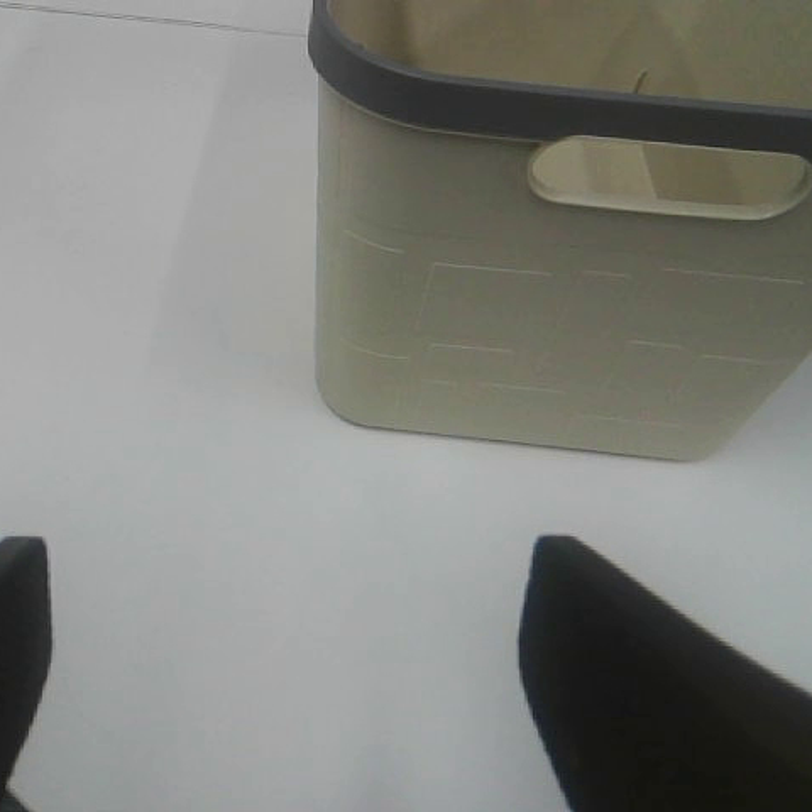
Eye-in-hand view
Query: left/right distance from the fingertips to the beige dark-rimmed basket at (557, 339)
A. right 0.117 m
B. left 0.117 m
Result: A
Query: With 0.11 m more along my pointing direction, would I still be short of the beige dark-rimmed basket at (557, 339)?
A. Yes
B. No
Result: A
